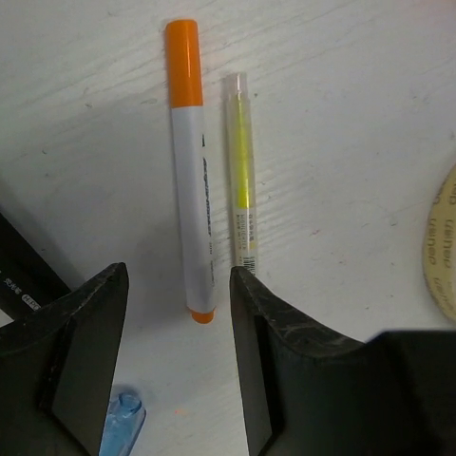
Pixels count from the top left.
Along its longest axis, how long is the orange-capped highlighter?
0.125 m.
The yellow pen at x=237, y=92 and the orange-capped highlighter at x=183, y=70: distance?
0.024 m.
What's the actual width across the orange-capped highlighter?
0.013 m.
